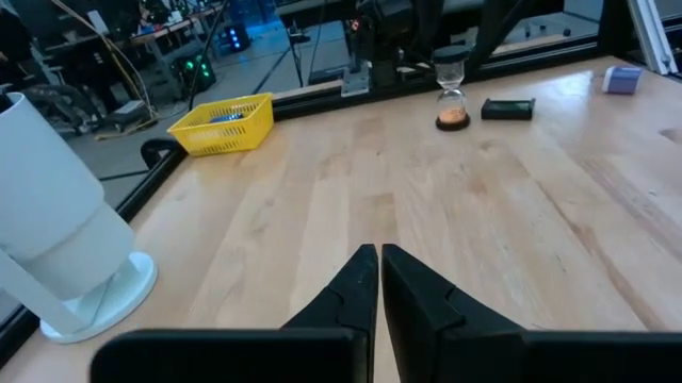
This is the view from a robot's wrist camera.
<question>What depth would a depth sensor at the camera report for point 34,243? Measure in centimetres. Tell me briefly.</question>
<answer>I'd say 24.7 cm.</answer>
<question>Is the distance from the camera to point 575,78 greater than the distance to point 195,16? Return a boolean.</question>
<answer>False</answer>
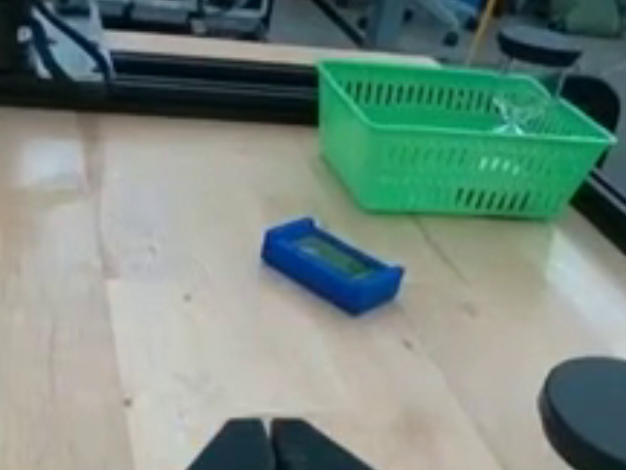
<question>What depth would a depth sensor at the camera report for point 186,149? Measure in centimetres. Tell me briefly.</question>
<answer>I'd say 58.7 cm.</answer>
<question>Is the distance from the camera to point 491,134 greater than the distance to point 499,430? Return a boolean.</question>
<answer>True</answer>
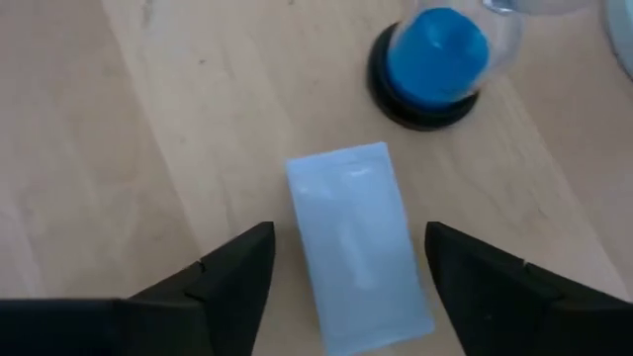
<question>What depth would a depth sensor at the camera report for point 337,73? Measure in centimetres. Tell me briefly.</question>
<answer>I'd say 12.5 cm.</answer>
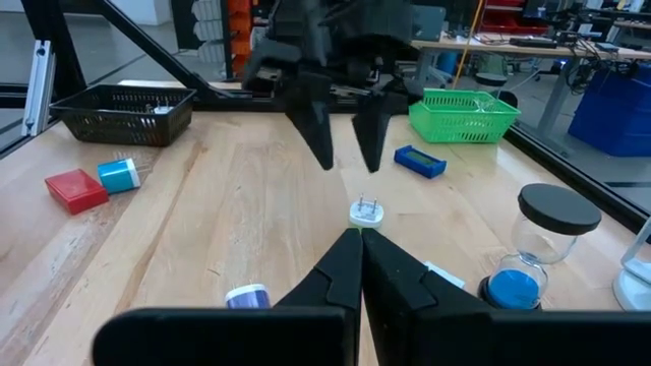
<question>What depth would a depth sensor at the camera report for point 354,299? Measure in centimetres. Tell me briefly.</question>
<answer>I'd say 6.2 cm.</answer>
